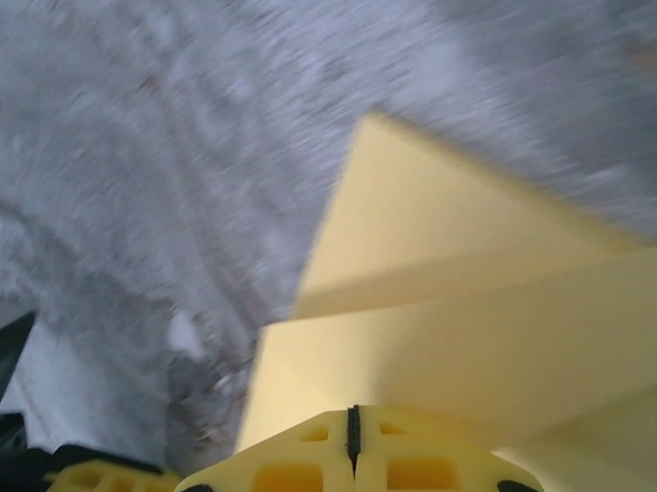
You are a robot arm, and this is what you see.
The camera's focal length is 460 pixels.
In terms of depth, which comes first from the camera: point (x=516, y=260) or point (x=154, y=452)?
point (x=516, y=260)

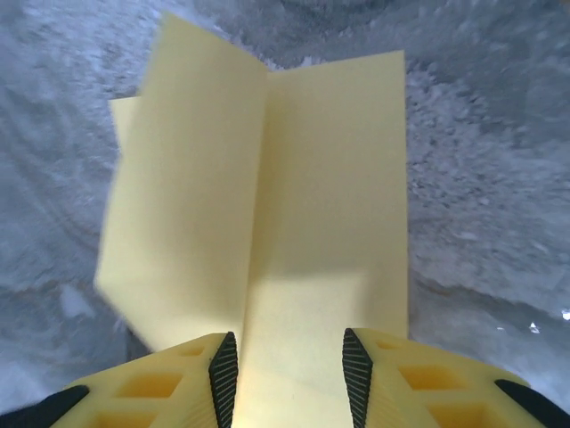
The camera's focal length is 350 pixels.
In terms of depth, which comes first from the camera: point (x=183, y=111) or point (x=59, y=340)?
point (x=183, y=111)

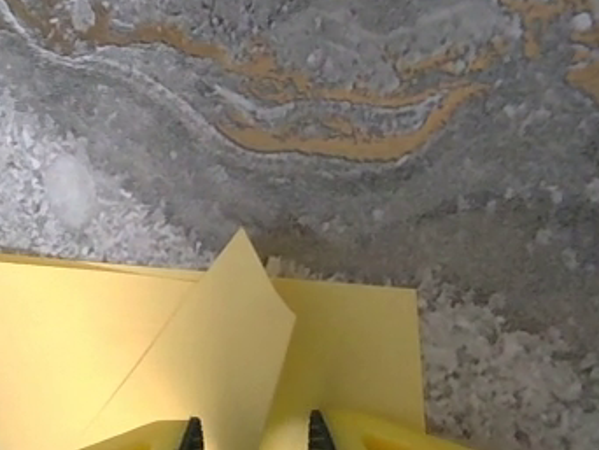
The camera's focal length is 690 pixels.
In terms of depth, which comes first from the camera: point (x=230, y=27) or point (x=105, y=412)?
point (x=230, y=27)

